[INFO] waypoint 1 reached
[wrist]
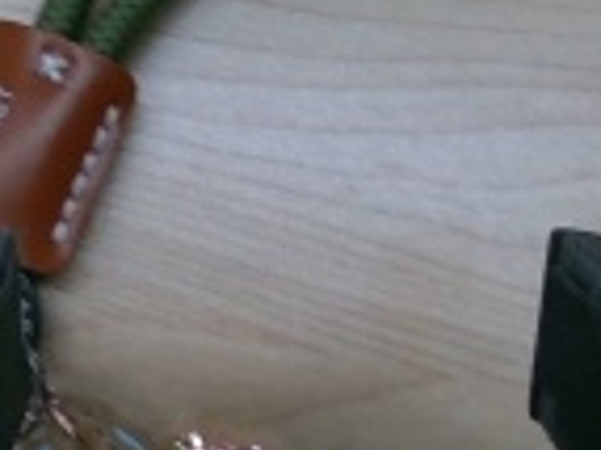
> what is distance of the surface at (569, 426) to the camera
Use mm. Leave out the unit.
96
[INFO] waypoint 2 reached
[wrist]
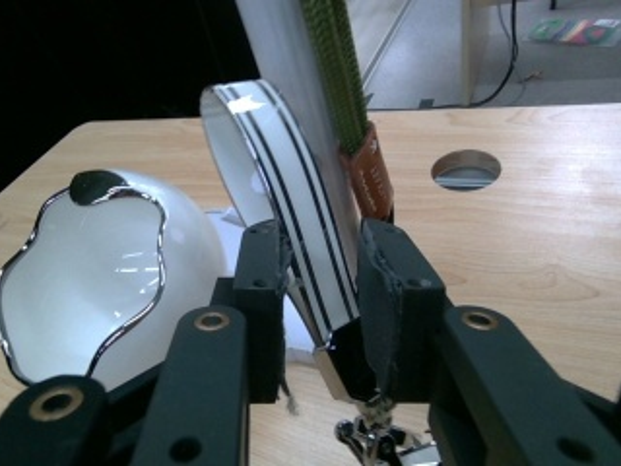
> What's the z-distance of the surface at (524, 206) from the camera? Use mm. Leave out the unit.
288
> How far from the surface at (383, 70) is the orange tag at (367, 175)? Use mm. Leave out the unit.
1794
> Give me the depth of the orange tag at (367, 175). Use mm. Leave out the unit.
146
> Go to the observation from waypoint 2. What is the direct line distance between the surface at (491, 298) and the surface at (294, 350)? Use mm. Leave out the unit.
118
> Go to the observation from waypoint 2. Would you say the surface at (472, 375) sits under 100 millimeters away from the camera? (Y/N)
Y.
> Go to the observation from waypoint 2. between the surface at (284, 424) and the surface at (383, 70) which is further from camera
surface at (383, 70)
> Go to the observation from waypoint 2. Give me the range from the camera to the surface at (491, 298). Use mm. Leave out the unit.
248
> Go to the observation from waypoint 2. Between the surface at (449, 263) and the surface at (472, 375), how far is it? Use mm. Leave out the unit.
220
